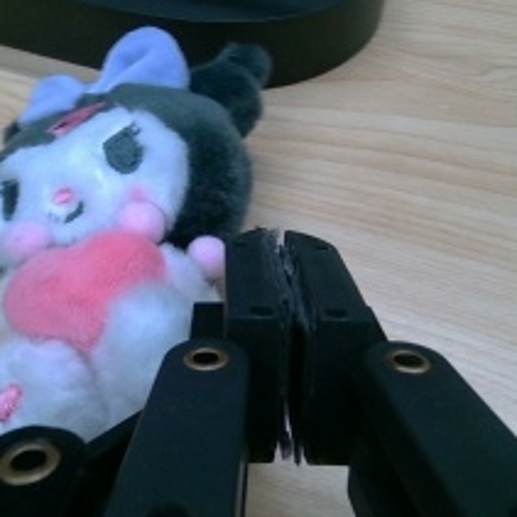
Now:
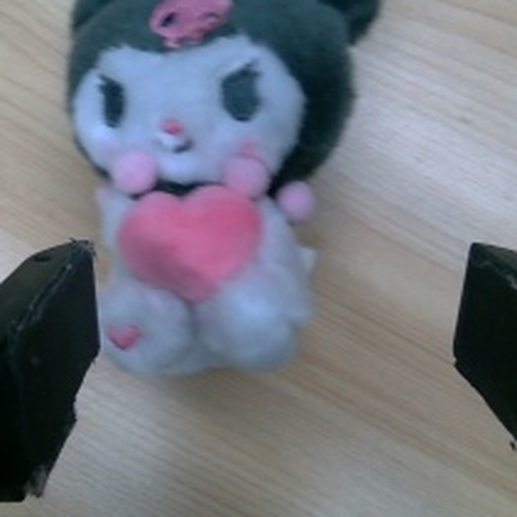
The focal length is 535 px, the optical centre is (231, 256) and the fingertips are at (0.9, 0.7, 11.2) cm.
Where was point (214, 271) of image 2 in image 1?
[102, 295]
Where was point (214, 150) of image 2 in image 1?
[105, 205]
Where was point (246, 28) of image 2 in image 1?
[122, 102]
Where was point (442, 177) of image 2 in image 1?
[374, 273]
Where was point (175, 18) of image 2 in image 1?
[66, 123]
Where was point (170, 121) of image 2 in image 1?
[59, 192]
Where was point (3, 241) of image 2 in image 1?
out of view
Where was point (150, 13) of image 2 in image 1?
[43, 125]
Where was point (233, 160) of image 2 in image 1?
[125, 206]
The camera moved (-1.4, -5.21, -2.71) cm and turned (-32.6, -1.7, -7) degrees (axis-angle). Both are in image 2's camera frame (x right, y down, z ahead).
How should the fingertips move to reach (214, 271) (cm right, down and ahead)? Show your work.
In image 1: (102, 295)
Lens distortion: small
With the camera's turn undone = (102, 295) rotated by (32.6, 1.7, 7) degrees = (118, -51)
Parallax in y = -51 - 271 = -322 px
Pixels from centre = -51 - 256 = -307 px
Depth = (focal length * move down - pixels from centre * move ahead) / parallax = (535 * (-5.21) - (-307) * (-2.71)) / (-322) = (-2787.35 - 831.97) / (-322) = -3619.32 / (-322) = 11.2 cm
Right of the camera = (x - centre x) * depth / focal length = (214 - 231) * 11.2 / 535 = -0.4 cm
Down from the camera = (y - centre y) * depth / focal length = (271 - 256) * 11.2 / 535 = 0.3 cm
Offset = (right, down, depth) - fingertips = (-0.4, 0.3, 11.2) - (0.9, 0.7, 11.2) = (-1.3, -0.4, 0.0) cm
If I closed now, would that point be between the fingertips? yes
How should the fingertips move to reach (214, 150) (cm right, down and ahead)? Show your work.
In image 1: (105, 205)
Lens distortion: small
With the camera's turn undone = (105, 205) rotated by (32.6, 1.7, 7) degrees = (121, -181)
Parallax in y = -181 - 150 = -331 px
Pixels from centre = -181 - 256 = -437 px
Depth = (focal length * move down - pixels from centre * move ahead) / parallax = (535 * (-5.21) - (-437) * (-2.71)) / (-331) = (-2787.35 - 1184.27) / (-331) = -3971.62 / (-331) = 12.0 cm
Right of the camera = (x - centre x) * depth / focal length = (214 - 231) * 12.0 / 535 = -0.4 cm
Down from the camera = (y - centre y) * depth / focal length = (150 - 256) * 12.0 / 535 = -2.4 cm
Offset = (right, down, depth) - fingertips = (-0.4, -2.4, 12.0) - (0.9, 0.7, 11.2) = (-1.3, -3.1, 0.8) cm
If I closed now, would that point be between the fingertips? no
